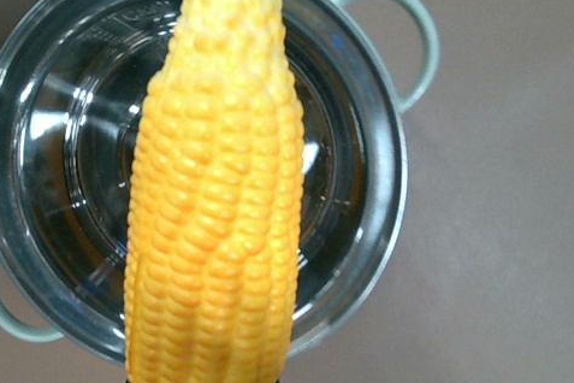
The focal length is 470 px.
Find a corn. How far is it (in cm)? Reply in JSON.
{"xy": [214, 231], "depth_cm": 10.4}
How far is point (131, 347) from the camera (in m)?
0.121
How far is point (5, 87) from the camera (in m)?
0.250
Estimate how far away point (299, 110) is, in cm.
10.8
